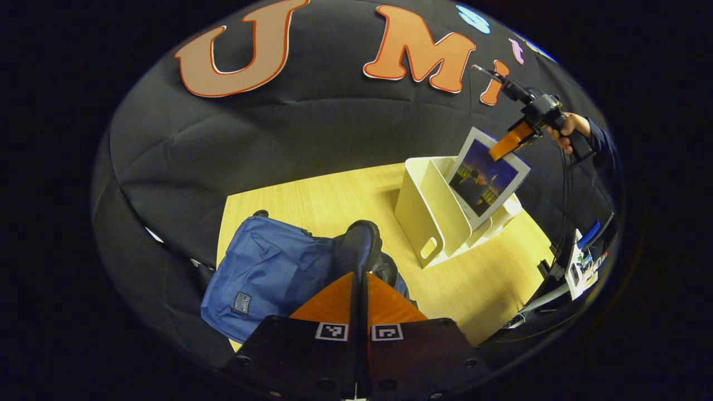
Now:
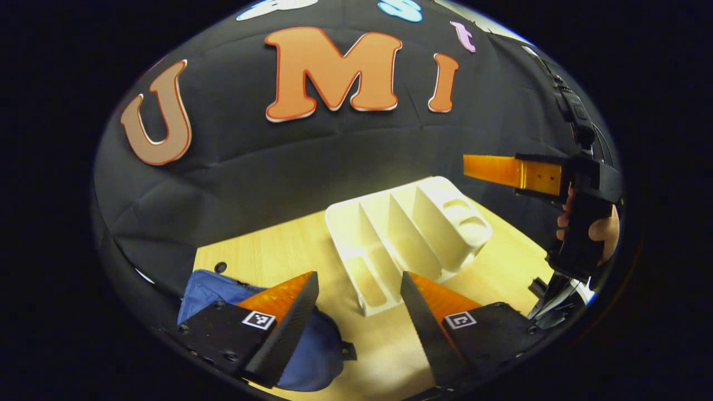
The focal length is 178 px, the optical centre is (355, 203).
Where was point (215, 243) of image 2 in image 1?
[252, 190]
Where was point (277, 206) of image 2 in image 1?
[334, 157]
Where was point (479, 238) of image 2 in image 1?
[513, 210]
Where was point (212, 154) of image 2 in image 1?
[293, 91]
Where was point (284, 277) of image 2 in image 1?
[340, 225]
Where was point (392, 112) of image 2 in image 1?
[455, 96]
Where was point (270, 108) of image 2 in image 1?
[368, 65]
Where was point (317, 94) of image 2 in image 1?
[408, 66]
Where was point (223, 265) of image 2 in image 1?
[263, 213]
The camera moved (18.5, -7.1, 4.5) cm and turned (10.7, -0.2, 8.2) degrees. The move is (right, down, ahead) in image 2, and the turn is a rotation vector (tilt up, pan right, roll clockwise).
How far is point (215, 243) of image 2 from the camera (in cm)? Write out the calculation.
In image 1: (252, 190)
Lens distortion: too large to triangulate
Estimated depth: about 55.5 cm
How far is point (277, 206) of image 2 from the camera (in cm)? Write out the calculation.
In image 1: (334, 157)
Lens distortion: too large to triangulate
Estimated depth: about 58.3 cm
